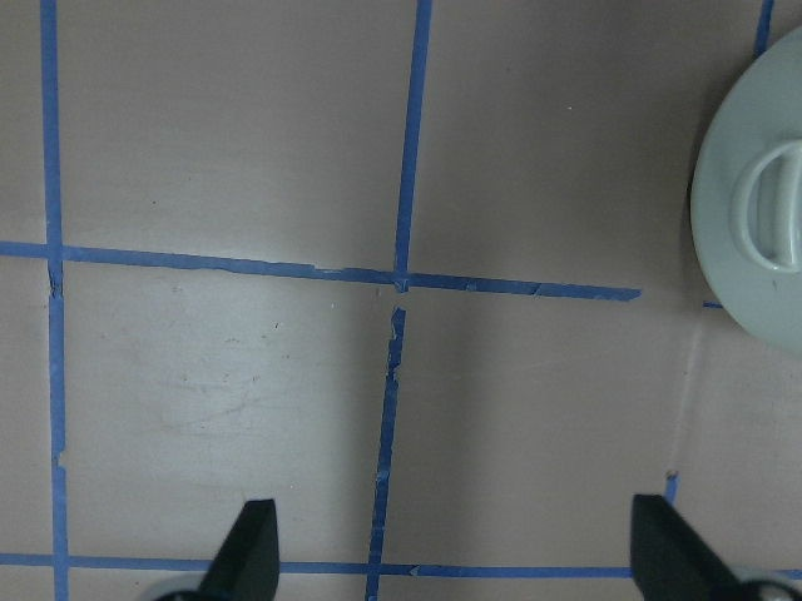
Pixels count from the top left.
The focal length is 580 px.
Operator: up or down in the cam view to aim at the lid @ (747, 180)
Robot: Up
Operator: what's the forward distance to the lid @ (747, 180) from the fingertips along the gripper's pointing direction
Robot: 16.6 cm
Operator: Give me the side offset to the lid @ (747, 180), measured from the fingertips.
Robot: Right 17.1 cm
